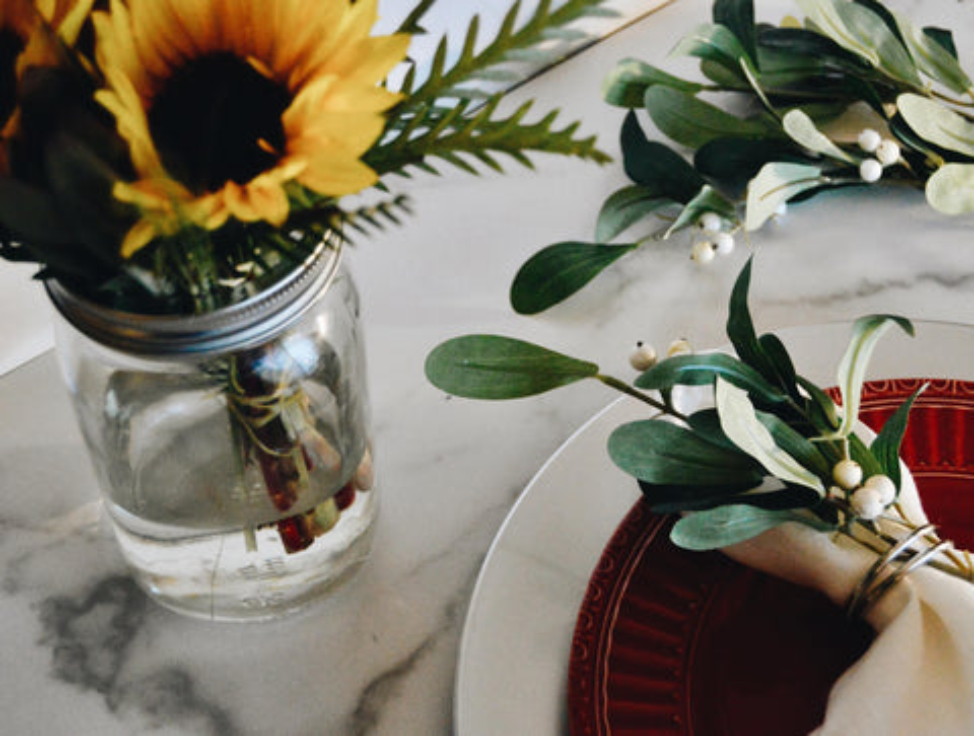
Ignore everything else; how wide is the dark sunflower center at (x=218, y=122)? Use cm.
I'd estimate 3.4 cm.
Before I pick it up, is the glass mason jar wider than 3.8 cm?
yes
Can you estimate how wide the green leaf at (x=502, y=368) actually is? Use cm.
Close to 2.0 cm.
real length of the green leaf at (x=502, y=368)? Use cm.
I make the green leaf at (x=502, y=368) about 5.6 cm.
